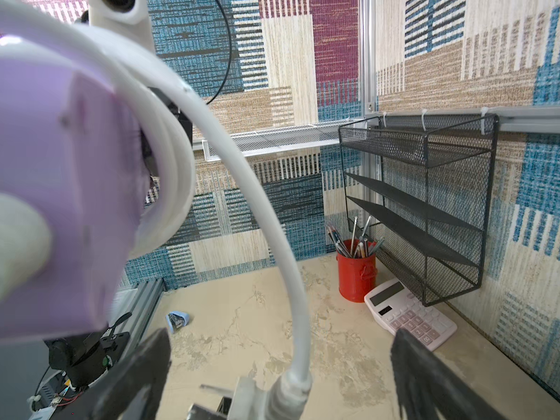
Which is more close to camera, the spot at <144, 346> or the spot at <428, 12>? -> the spot at <144, 346>
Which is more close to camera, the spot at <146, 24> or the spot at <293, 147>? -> the spot at <146, 24>
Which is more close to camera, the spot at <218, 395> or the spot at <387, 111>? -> the spot at <218, 395>
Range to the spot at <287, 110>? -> 70.9 centimetres
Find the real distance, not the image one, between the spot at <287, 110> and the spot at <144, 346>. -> 70.8 centimetres
